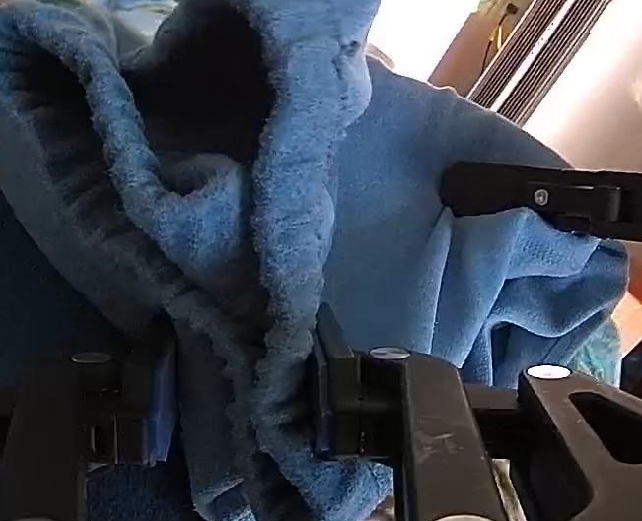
- depth to point x=22, y=261: 152 mm
- point x=580, y=476 z distance from camera: 76 mm
- line length point x=22, y=261 to point x=463, y=69: 1633 mm
- point x=463, y=69 depth (from camera): 1671 mm
- point x=352, y=370 distance from point x=293, y=278: 21 mm
- point x=352, y=370 compared to point x=612, y=32, nearer: point x=352, y=370
- closest to lens, point x=293, y=278 or point x=484, y=19: point x=293, y=278
